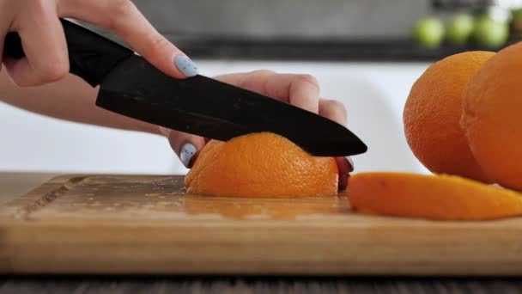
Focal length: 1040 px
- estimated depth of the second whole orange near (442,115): 62.5 cm.
